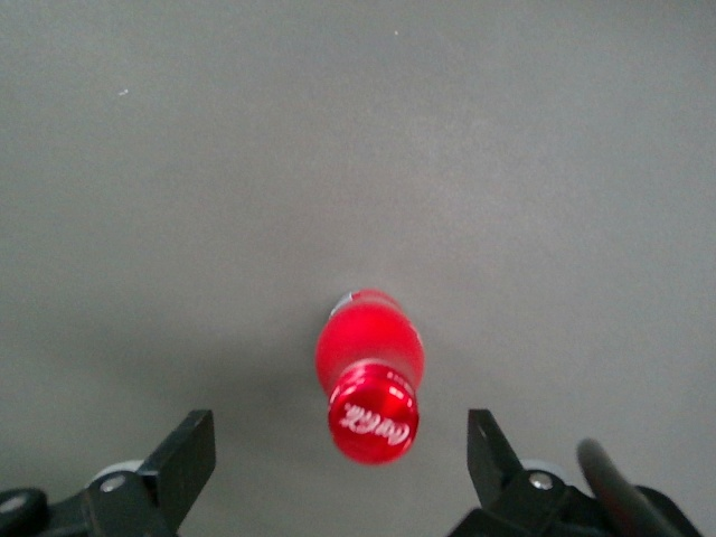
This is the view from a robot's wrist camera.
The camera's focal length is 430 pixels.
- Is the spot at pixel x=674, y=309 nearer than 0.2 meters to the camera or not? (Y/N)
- N
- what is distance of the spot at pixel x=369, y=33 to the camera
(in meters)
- I'd say 0.297 meters.
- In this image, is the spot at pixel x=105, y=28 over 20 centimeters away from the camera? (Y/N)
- Y
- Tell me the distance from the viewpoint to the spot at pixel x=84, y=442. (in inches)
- I'd estimate 11.8 inches.
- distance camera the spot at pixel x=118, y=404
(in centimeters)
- I'd estimate 30.0 centimeters.
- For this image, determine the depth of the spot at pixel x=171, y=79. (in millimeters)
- I'd say 295 millimeters.
